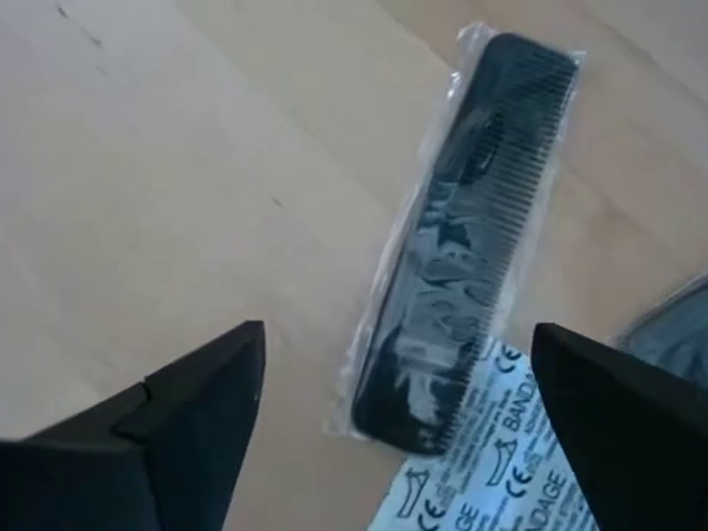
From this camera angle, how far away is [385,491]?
0.123m

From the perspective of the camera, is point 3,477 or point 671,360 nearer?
point 3,477

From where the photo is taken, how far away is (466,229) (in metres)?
0.137

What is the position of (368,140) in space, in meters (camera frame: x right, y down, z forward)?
(0.004, -0.037, 0.143)

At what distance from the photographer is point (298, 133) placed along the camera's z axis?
14.4 cm

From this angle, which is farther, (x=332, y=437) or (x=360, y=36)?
(x=360, y=36)

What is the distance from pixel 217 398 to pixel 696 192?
0.144 metres

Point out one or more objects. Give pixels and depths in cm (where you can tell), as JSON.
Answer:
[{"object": "white bandage packet", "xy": [487, 457], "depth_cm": 12.4}, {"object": "clear sleeve", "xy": [457, 238]}]

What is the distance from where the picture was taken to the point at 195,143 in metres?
0.144

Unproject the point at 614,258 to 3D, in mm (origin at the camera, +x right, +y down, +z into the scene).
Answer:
(74, -2, 135)

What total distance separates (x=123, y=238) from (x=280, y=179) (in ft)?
0.159

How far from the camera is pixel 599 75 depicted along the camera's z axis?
0.147 meters

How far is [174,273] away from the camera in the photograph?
13.6 cm

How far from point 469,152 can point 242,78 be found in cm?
7.3

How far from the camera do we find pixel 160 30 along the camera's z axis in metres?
0.152

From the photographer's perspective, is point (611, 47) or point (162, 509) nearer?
point (162, 509)

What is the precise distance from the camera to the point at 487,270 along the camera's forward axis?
0.134 meters

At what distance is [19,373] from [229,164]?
8.1 centimetres
